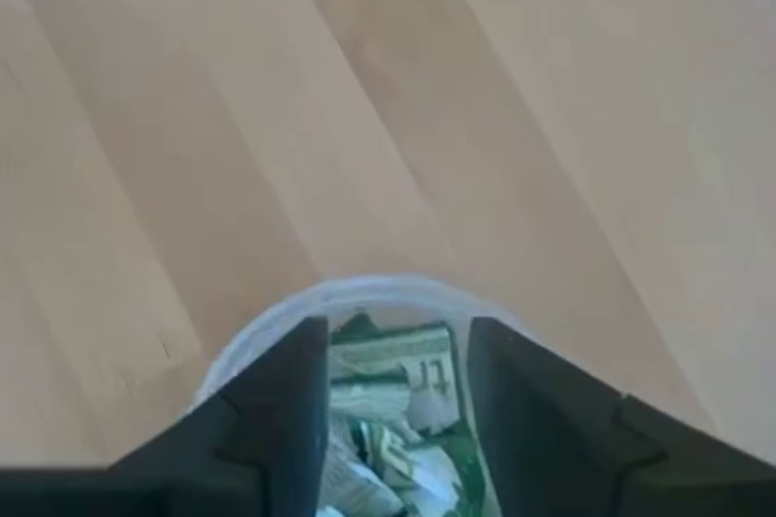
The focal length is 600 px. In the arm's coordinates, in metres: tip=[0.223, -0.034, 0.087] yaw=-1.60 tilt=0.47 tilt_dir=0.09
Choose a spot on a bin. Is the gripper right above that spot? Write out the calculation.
Bin: pixel (360, 334)
Going straight down, the gripper lands at: (390, 338)
Offset right in the image: about -0.009 m
Offset up in the image: about 0.001 m
Image right, in the arm's axes = (cos(yaw), sin(yaw)) = (cos(-1.60), sin(-1.60)) = (-0.029, -1.000)
Image up, in the arm's axes = (-sin(yaw), cos(yaw)) = (1.000, -0.029)
Move = offset right * image right + offset up * image up = -0.009 * (-0.029, -1.000) + 0.001 * (1.000, -0.029) = (0.001, 0.009) m
Goal = tip + move = (0.223, -0.034) + (0.001, 0.009) = (0.224, -0.025) m
Distance to move = sqrt(0.001^2 + 0.009^2) = 0.009 m
Lined up (within 0.02 m)? 0.009 < 0.02, so yes
